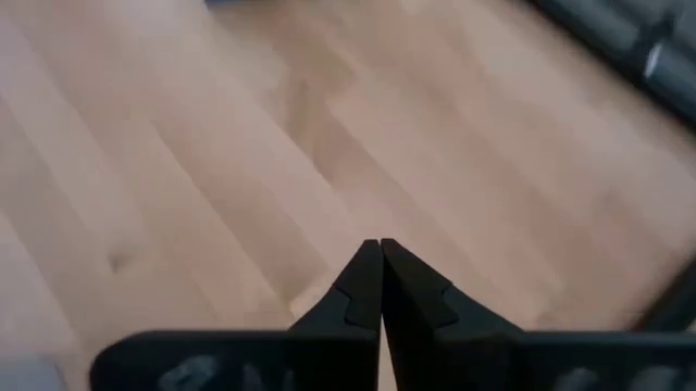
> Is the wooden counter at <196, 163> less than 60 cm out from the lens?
Yep
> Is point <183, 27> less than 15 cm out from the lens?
Nope
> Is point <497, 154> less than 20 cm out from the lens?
Nope
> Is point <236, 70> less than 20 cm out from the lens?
Nope
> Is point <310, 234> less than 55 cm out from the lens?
Yep
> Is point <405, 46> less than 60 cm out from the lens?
Yep
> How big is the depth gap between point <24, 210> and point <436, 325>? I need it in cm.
Around 24.9 cm
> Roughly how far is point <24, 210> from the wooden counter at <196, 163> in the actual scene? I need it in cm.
Around 15.3 cm
